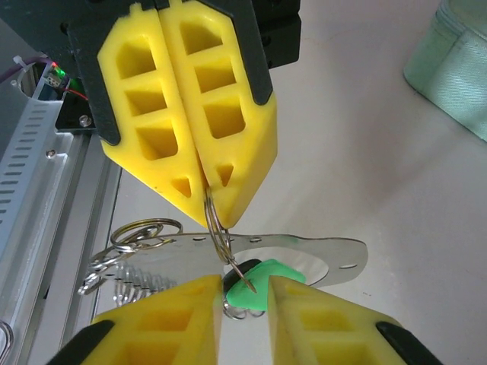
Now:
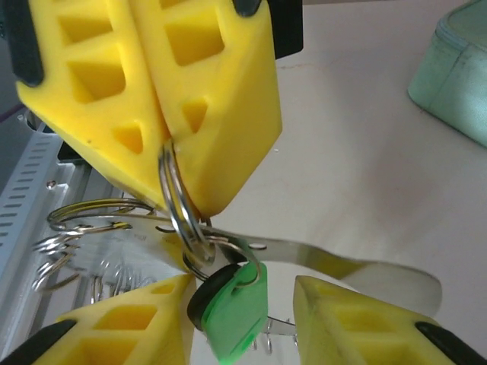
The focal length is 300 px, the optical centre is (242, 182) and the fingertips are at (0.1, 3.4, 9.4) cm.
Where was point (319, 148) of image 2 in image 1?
[314, 126]
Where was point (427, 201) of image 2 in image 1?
[410, 180]
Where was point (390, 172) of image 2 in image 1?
[379, 152]
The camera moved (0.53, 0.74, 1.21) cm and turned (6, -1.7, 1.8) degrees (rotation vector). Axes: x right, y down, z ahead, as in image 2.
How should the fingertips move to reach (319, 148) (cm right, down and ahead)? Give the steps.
Match in image 1: (314, 126)
Lens distortion: small
Without the rotation = (314, 126) rotated by (-6, 1.7, -1.8) degrees = (321, 155)
Parallax in y = 155 - 148 = 7 px, too small to triangulate
Depth by eye: about 33.6 cm
Right of the camera: about 8.8 cm
Down from the camera: about -3.8 cm
Offset = (right, down, depth) - fingertips = (8.8, -3.8, 33.6) - (0.1, 3.4, 9.4) = (8.7, -7.2, 24.2) cm
Is that point where the fingertips would close? no
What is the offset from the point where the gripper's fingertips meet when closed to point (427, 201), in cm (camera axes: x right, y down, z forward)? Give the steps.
Match in image 1: (410, 180)
Lens distortion: small
Without the rotation = (410, 180) rotated by (-6, 1.7, -1.8) degrees = (423, 206)
Parallax in y = 206 - 201 = 5 px, too small to triangulate
Depth by eye: about 28.9 cm
Right of the camera: about 18.0 cm
Down from the camera: about 1.8 cm
Offset = (right, down, depth) - fingertips = (18.0, 1.8, 28.9) - (0.1, 3.4, 9.4) = (17.9, -1.6, 19.5) cm
Is that point where the fingertips would close? no
